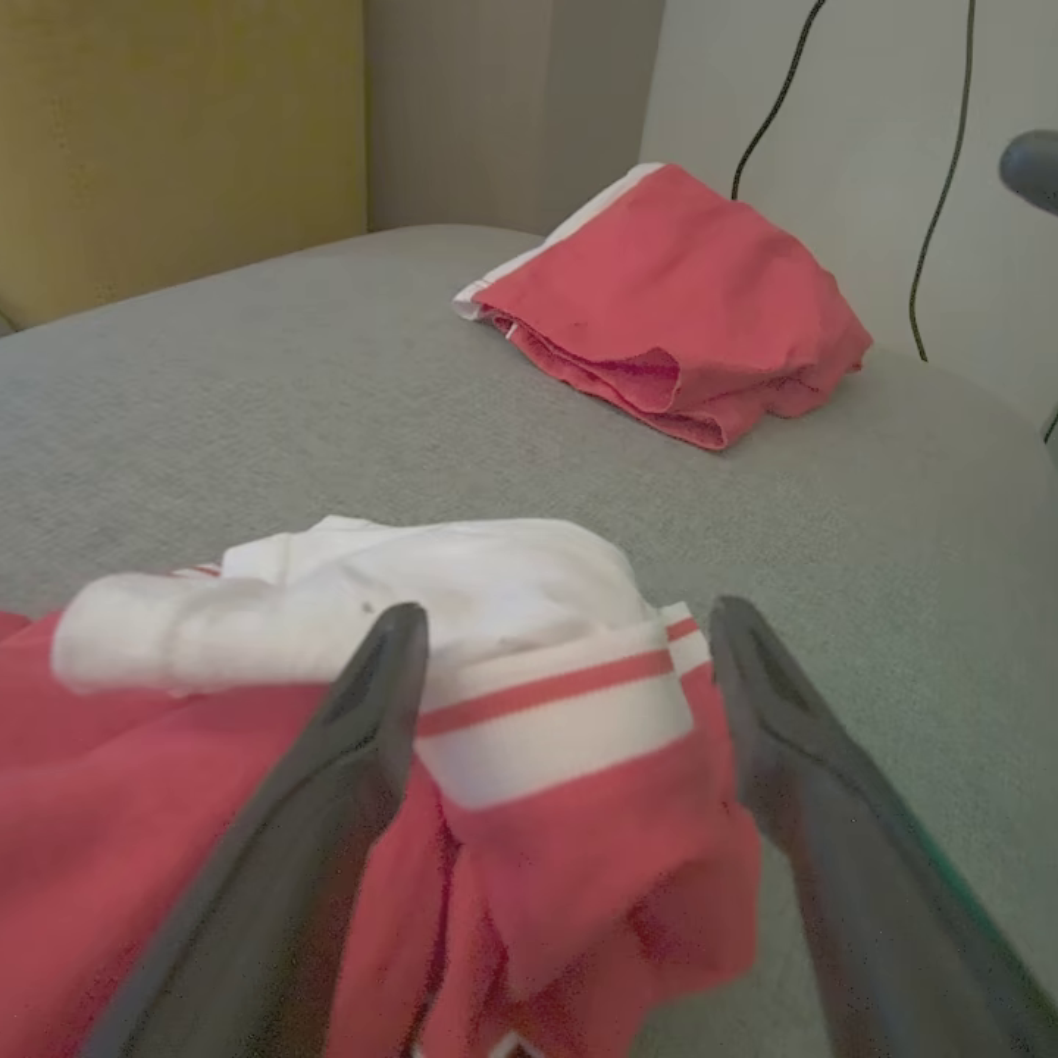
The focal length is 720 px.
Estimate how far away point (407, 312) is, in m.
0.402
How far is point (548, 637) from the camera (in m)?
0.111
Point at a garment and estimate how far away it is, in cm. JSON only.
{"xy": [672, 306], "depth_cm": 35.4}
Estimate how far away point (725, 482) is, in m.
0.313
